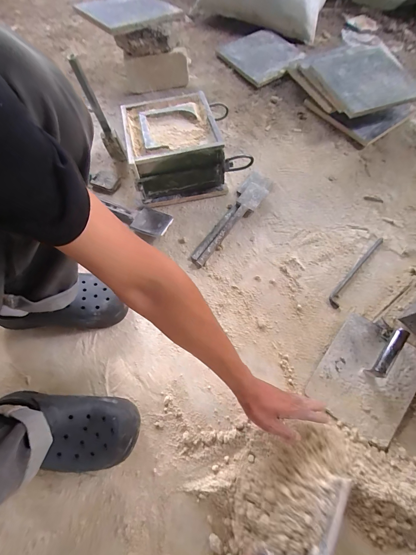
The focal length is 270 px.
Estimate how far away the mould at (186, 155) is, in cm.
70.2
